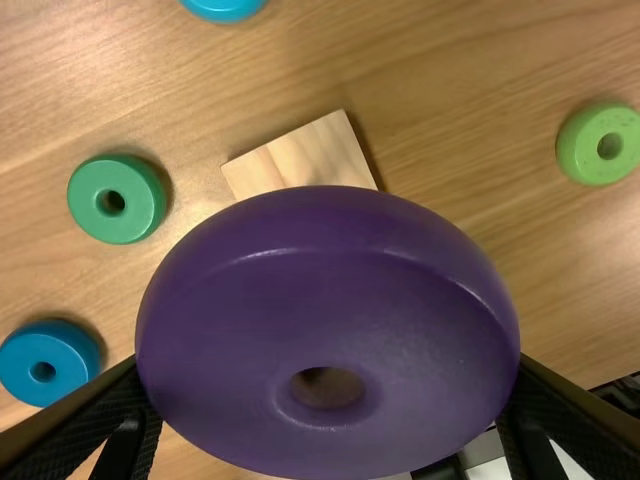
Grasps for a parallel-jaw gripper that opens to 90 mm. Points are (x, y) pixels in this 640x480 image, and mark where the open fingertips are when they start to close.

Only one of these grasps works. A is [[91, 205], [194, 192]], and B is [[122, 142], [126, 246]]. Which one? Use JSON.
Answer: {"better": "B", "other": "finger_hits_object"}

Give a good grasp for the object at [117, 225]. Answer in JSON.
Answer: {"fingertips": [[89, 139], [155, 249]]}

